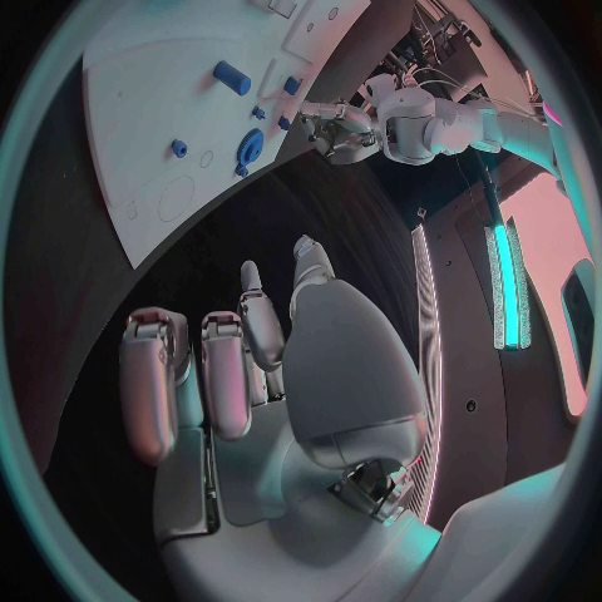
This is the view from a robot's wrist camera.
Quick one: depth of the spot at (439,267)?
1495 millimeters
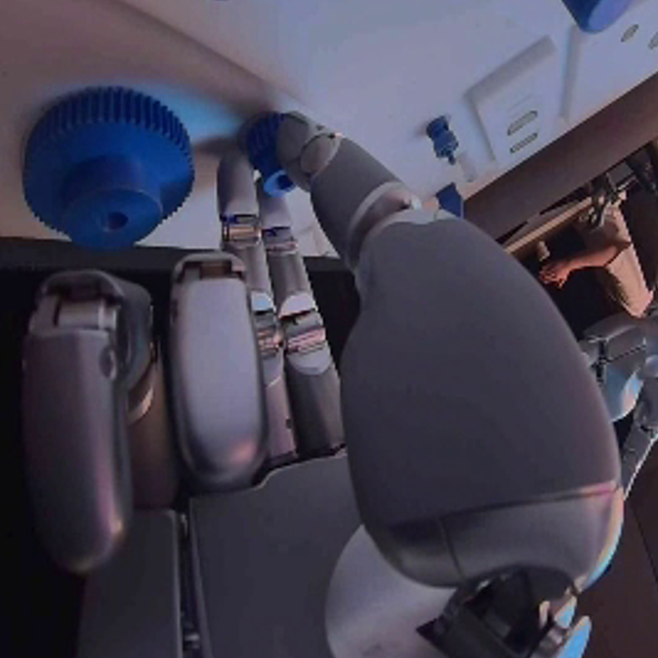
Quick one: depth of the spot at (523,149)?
228 millimeters
